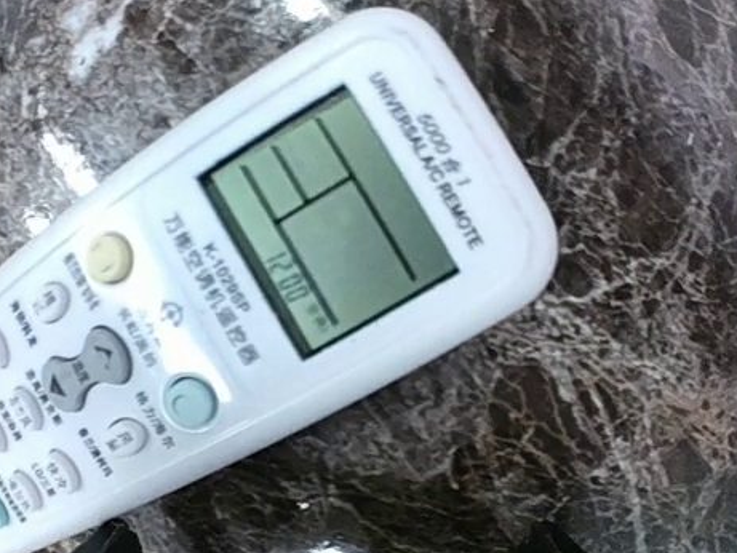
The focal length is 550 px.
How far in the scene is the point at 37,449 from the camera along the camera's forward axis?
80 millimetres

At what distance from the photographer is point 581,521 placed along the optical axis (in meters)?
0.10

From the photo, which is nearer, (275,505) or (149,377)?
(149,377)

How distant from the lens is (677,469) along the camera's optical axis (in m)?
0.10

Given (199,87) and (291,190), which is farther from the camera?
(199,87)

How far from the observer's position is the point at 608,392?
0.310ft

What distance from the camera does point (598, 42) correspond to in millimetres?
89

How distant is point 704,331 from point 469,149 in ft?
0.20

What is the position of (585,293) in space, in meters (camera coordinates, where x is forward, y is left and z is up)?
(0.093, -0.039, -0.003)

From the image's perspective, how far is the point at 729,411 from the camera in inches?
3.66

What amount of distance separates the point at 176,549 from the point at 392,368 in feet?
0.23

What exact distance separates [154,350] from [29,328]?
0.98 inches

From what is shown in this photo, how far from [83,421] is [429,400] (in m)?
0.06

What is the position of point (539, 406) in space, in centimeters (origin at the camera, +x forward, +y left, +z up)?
(9.6, -3.2, -2.4)

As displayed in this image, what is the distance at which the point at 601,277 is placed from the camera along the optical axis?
93 millimetres

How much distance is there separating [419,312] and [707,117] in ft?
0.23

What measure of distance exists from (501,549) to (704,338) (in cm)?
5.7

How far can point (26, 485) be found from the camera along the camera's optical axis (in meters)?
0.08

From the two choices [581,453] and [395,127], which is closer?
[395,127]

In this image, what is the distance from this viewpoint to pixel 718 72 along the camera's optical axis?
88 mm

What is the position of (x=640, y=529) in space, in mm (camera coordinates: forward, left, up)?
(96, -57, -52)
